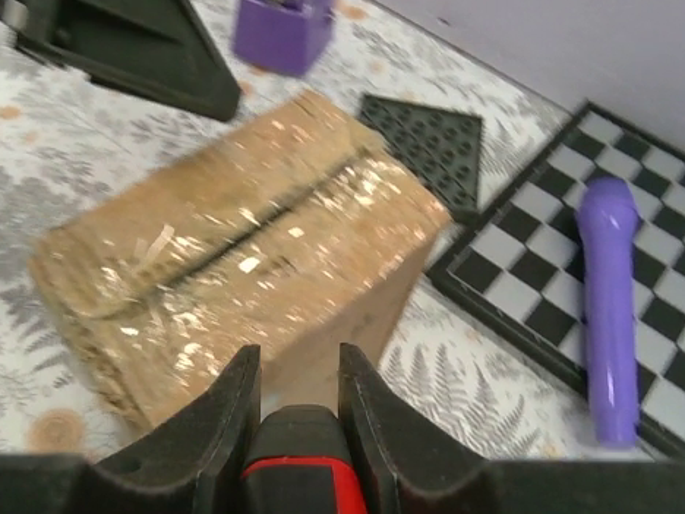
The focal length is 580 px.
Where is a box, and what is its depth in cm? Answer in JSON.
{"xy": [283, 239], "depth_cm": 24.9}
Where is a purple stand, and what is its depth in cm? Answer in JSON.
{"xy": [608, 217], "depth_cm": 47.4}
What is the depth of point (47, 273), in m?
0.229
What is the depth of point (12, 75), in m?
0.609
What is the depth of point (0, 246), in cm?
49.3
